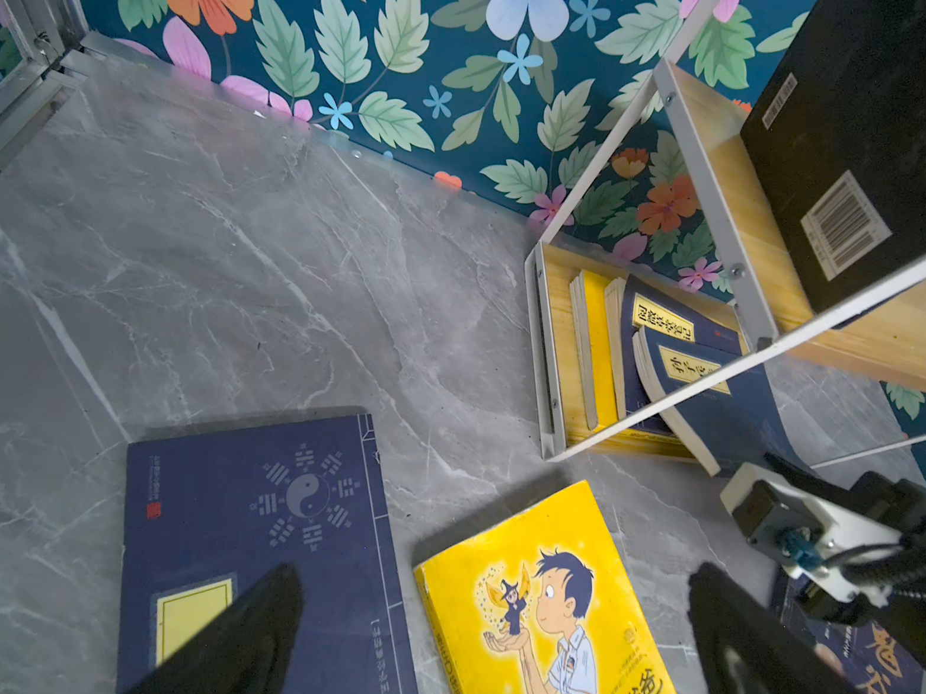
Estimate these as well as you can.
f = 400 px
Operator: Would the navy book located at (242, 499) be on the right or left hand side of a person looking over the camera's shoulder? Return JSON.
Robot: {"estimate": "left"}
Operator: Turn this picture upside down. Is the navy book located at (242, 499) then on the right or left of the yellow cartoon book located at (542, 635)? Return JSON.
Robot: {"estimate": "right"}
